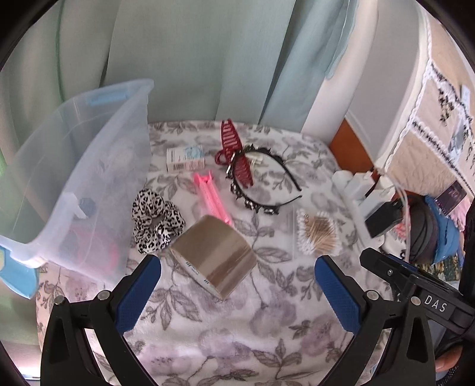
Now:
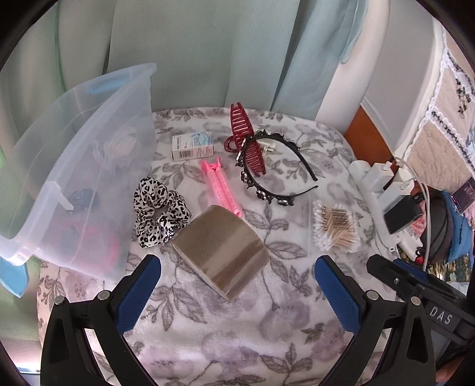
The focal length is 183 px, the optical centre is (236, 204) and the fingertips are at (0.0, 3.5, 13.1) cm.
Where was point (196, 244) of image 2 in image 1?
[193, 249]
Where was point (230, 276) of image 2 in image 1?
[223, 277]
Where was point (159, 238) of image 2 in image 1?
[156, 245]
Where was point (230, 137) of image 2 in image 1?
[220, 150]
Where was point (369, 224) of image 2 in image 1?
[351, 230]
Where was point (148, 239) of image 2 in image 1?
[146, 245]
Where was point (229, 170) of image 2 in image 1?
[220, 182]
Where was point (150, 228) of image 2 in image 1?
[148, 235]
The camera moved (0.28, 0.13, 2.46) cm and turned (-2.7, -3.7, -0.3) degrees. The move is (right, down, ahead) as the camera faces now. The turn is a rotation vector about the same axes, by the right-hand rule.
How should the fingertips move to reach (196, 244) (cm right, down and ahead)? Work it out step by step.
In image 1: (193, 249)
Lens distortion: small
With the camera's turn undone = (193, 249) rotated by (2.7, 3.7, 0.3) degrees = (205, 239)
Shift in x = 205 − 196 = 9 px, too small to triangulate
Depth by eye ≈ 14.0 cm
Right of the camera ≈ -3.2 cm
Down from the camera ≈ 3.2 cm
Offset = (right, down, depth) − fingertips = (-3.2, 3.2, 14.0) − (0.0, 3.5, 13.1) = (-3.2, -0.3, 0.9) cm
Would the fingertips close on that exact spot? maybe
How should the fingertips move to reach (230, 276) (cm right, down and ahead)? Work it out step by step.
In image 1: (223, 277)
Lens distortion: small
With the camera's turn undone = (223, 277) rotated by (2.7, 3.7, 0.3) degrees = (235, 267)
Shift in y = 267 − 276 = -9 px, too small to triangulate
Depth by eye ≈ 13.7 cm
Right of the camera ≈ -0.5 cm
Down from the camera ≈ 5.8 cm
Offset = (right, down, depth) − fingertips = (-0.5, 5.8, 13.7) − (0.0, 3.5, 13.1) = (-0.5, 2.3, 0.6) cm
Would the fingertips close on that exact spot? no
